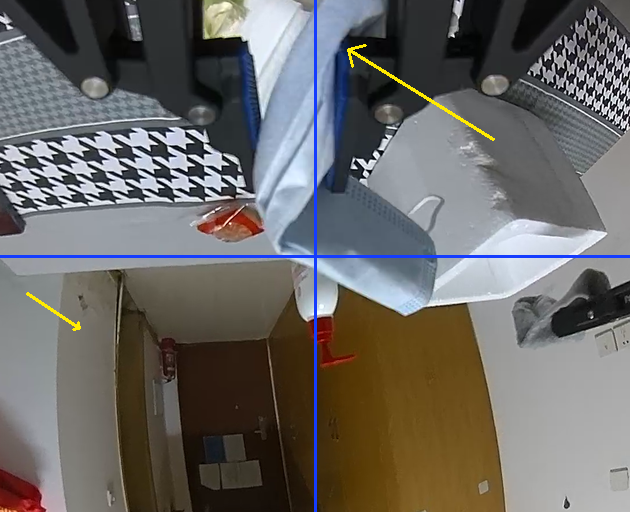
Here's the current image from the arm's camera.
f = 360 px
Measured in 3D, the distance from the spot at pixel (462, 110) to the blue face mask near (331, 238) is 22.6 centimetres.
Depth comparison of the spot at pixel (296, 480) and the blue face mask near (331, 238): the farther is the spot at pixel (296, 480).
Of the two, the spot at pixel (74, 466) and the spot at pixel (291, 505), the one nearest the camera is the spot at pixel (74, 466).
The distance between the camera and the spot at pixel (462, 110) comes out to 26.4 centimetres.
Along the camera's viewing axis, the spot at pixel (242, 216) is 41.7 centimetres out.
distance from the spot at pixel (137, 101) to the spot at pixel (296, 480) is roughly 345.0 centimetres
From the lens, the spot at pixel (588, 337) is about 100.5 centimetres away.
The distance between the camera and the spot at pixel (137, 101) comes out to 25.7 centimetres.
